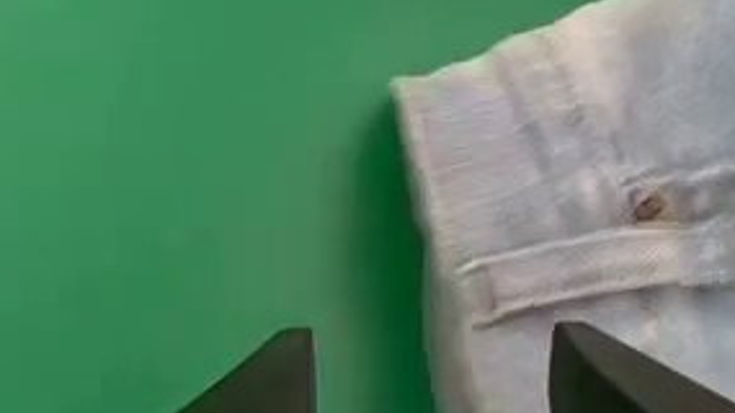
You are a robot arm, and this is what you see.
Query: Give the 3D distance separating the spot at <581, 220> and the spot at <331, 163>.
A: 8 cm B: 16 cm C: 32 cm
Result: A
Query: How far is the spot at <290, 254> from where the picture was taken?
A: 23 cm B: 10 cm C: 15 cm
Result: A
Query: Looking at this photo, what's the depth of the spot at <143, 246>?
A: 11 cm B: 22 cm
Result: B
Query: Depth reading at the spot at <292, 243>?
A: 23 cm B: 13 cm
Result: A
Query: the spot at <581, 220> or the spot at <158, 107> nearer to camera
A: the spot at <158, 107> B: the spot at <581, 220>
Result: B
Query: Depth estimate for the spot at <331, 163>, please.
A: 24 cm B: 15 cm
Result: A
